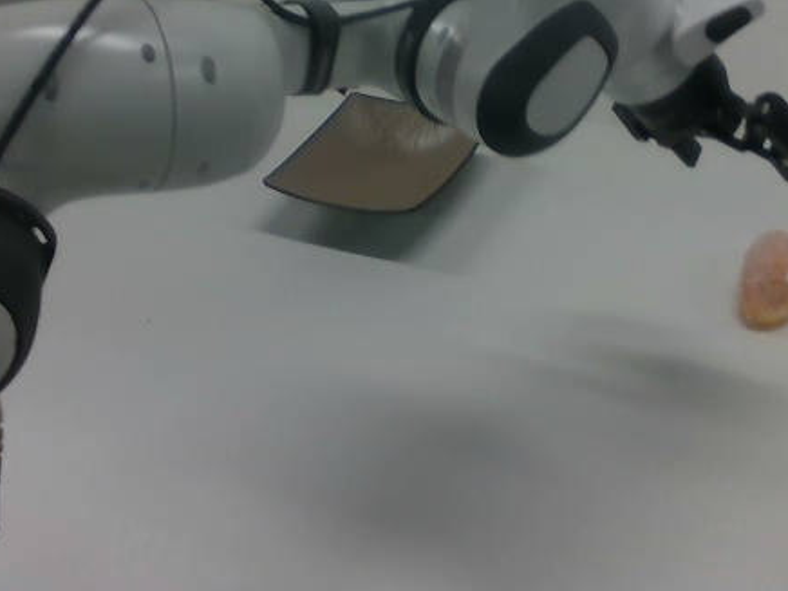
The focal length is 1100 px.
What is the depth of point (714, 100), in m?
0.81
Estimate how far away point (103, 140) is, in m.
0.55
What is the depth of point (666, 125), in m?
0.82
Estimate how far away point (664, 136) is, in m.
0.90
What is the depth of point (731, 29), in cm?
76.4
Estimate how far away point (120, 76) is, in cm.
55.2
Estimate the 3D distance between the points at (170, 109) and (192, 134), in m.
0.02
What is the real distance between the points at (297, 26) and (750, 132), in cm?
37.0
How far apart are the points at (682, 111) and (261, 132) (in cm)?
35.4
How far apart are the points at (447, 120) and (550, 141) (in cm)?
7.2
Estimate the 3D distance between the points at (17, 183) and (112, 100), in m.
0.06
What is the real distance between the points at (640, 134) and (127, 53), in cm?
50.9
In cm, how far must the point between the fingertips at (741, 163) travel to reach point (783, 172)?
5.2
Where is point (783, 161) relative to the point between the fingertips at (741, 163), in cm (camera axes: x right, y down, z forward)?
1.4, -0.2, -5.7
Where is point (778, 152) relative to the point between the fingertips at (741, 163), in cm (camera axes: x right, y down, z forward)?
0.4, -0.9, -7.2
